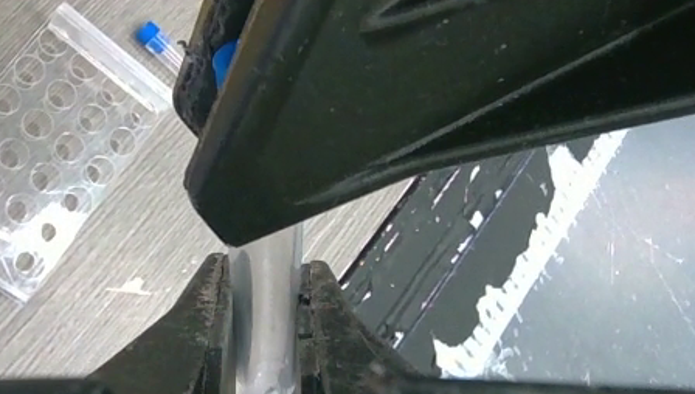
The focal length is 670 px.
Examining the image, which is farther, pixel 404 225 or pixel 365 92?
pixel 404 225

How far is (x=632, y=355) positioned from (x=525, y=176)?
187 millimetres

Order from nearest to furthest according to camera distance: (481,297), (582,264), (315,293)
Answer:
(315,293), (481,297), (582,264)

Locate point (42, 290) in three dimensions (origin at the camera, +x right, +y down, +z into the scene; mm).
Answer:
(-161, 50, 339)

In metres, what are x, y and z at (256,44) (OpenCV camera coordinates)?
(-0.010, -0.017, 0.073)

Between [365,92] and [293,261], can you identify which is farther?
[293,261]

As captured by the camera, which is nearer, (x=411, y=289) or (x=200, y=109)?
(x=200, y=109)

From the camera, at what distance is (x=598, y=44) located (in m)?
0.085

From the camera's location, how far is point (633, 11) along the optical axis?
0.270 ft

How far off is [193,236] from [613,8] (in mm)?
331

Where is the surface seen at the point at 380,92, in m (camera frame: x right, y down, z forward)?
(0.004, -0.012, 0.080)

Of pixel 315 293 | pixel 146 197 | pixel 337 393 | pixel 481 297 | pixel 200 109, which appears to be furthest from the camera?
pixel 481 297

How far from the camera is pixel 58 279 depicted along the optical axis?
1.125ft

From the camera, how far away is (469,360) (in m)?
0.489

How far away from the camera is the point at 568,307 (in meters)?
0.546

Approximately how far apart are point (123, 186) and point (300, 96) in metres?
0.312

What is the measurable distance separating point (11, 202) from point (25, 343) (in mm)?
74

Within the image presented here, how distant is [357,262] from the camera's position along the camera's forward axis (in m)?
0.446

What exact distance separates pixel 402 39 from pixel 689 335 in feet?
2.102

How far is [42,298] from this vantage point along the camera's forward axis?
33.9cm

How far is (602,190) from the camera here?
576 mm

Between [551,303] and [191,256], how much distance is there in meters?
0.294

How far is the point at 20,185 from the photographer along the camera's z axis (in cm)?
33.1
